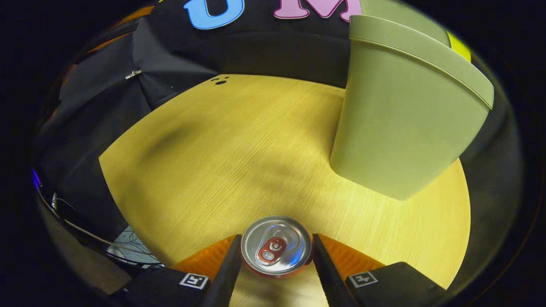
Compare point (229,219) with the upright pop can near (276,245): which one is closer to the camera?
the upright pop can near (276,245)

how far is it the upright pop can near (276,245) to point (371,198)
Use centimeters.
about 18.7 cm

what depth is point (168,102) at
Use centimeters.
about 57.7 cm

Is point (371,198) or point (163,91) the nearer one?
point (371,198)

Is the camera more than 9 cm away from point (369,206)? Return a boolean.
true

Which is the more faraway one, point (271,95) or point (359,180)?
point (271,95)

